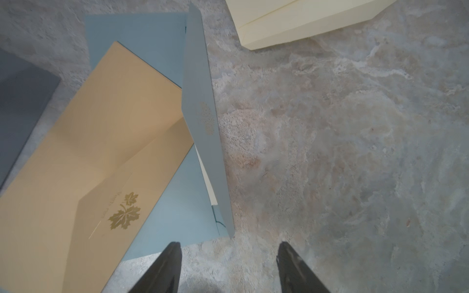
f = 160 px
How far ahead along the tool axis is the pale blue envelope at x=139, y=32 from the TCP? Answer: 13.8 centimetres in the pointing direction.
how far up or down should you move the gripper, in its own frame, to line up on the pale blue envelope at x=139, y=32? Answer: Go 11.8 centimetres up.
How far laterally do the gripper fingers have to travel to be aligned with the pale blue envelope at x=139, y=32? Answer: Probably 9.1 centimetres to the left.
